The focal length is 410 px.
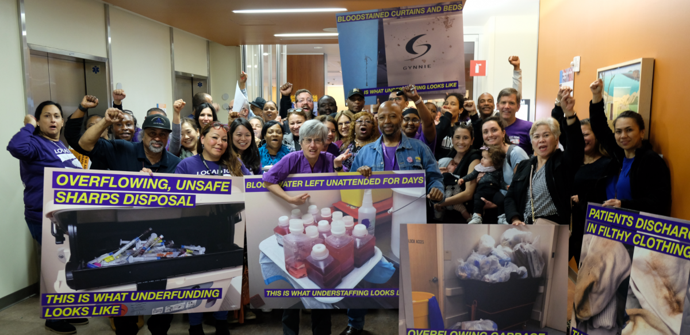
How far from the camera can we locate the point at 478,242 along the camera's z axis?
8.11ft

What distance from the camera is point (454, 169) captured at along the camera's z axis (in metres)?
3.51

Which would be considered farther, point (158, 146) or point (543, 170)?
point (158, 146)

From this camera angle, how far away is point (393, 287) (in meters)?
2.76

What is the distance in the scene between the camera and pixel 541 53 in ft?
20.9

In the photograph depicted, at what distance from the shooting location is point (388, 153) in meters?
3.05

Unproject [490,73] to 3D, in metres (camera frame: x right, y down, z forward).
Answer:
(2.92, -1.90, 8.33)

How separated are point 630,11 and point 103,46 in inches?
248

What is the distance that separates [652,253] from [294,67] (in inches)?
616

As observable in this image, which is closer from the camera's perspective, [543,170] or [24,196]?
[543,170]

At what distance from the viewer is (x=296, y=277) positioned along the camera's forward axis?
2.76 m

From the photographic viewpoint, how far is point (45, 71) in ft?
15.6

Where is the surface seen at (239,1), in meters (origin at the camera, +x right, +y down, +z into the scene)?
(-1.45, -2.29, 5.69)

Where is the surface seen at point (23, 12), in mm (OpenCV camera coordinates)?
(-3291, -1591, 4238)

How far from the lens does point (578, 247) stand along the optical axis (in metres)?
3.27

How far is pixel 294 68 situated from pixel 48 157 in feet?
45.6

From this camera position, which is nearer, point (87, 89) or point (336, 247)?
point (336, 247)

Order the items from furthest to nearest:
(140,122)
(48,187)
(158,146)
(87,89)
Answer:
(140,122) > (87,89) > (158,146) > (48,187)

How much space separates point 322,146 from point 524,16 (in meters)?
6.68

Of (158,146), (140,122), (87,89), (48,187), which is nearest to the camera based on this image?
(48,187)

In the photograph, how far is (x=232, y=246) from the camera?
2.78m

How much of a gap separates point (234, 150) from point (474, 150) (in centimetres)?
197

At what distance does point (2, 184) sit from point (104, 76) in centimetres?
234
